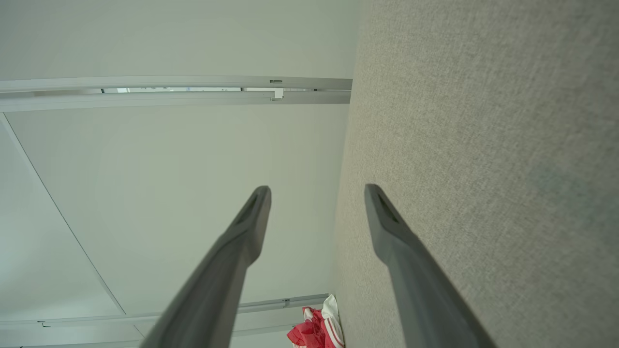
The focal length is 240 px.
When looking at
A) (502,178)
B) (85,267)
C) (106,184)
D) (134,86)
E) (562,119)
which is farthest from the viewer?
(85,267)

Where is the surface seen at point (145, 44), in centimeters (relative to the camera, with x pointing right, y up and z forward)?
(-39.5, 31.3, 56.1)

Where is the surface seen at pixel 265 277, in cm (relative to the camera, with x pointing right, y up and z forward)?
(-18.4, -45.7, 103.0)

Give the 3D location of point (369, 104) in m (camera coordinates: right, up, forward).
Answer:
(0.072, 0.080, 0.274)

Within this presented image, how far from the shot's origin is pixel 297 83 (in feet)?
2.095

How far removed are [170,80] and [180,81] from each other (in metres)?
0.024

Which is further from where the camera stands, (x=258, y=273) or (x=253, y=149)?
(x=258, y=273)

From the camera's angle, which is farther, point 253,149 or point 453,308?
point 253,149

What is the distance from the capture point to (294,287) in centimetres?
108.3

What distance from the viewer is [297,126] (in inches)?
27.44

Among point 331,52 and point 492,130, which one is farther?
point 331,52

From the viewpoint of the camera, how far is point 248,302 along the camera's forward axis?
110.3 cm

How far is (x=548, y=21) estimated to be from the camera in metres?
0.091

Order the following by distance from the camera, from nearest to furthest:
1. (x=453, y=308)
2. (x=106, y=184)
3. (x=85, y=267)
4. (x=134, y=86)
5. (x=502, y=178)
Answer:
(x=453, y=308) → (x=502, y=178) → (x=134, y=86) → (x=106, y=184) → (x=85, y=267)

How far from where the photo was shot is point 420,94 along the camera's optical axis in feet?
0.583

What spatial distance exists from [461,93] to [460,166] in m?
0.044

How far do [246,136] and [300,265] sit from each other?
612 millimetres

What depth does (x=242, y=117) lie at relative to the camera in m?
0.670

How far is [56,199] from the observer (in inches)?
28.49

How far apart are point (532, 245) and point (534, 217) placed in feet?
0.043

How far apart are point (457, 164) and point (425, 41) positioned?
0.094 meters

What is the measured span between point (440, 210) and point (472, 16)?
0.390 ft

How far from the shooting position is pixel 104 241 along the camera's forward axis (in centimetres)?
82.7
